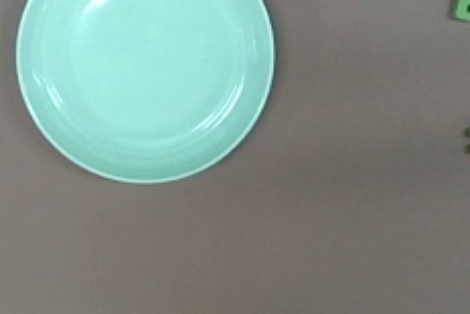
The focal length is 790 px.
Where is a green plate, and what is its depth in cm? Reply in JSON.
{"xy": [144, 57], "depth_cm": 63.1}
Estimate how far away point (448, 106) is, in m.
0.650
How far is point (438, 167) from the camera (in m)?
0.658
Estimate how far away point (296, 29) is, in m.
0.636
